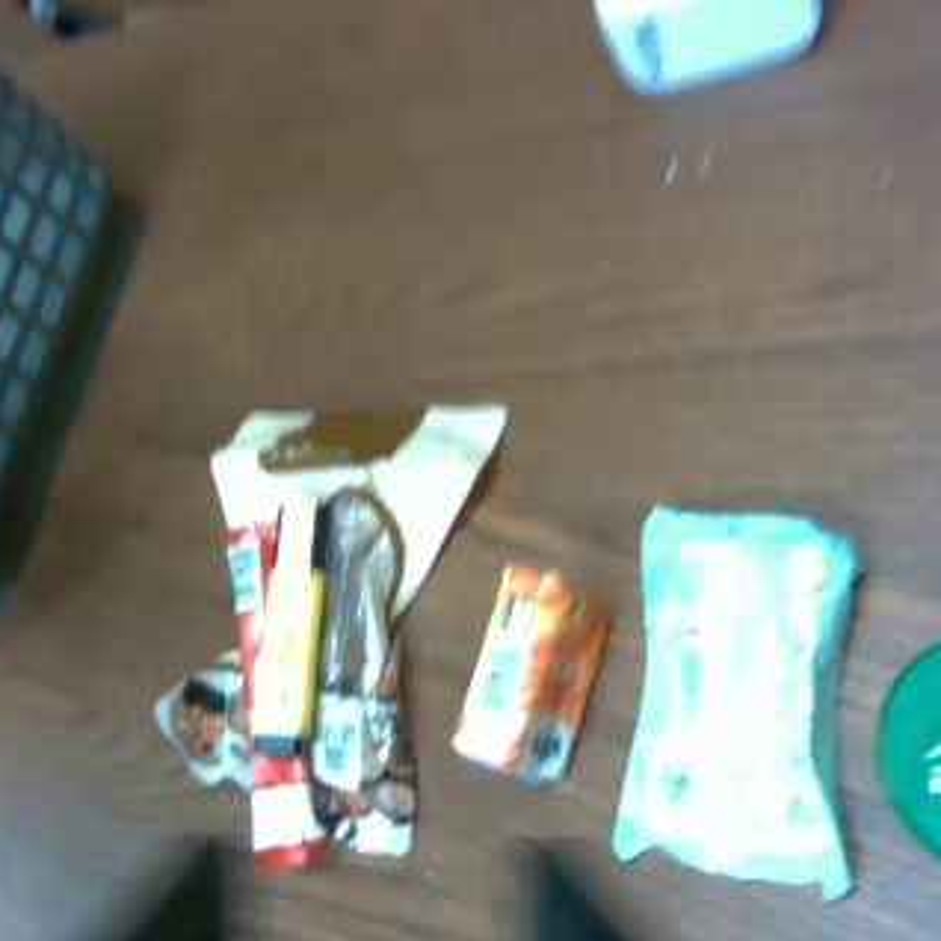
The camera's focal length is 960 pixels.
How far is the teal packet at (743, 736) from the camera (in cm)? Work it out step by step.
Actual size ≈ 12.4 cm
Edge pixels: (730, 873), (765, 517)
Size in the image = √((765 - 730)² + (873 - 517)²) = 358 px
Distance from the camera = focal length × actual size / size in the image = 960 × 12.4 / 358 = 33.3 cm
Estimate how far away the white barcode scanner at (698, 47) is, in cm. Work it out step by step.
Actual size ≈ 8.4 cm
Edge pixels: (611, 47), (806, 47)
Size in the image = 806 - 611 = 195 px
Distance from the camera = focal length × actual size / size in the image = 960 × 8.4 / 195 = 41.4 cm
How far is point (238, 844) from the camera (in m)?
0.48
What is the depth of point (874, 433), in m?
0.35
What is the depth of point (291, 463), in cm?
46.7
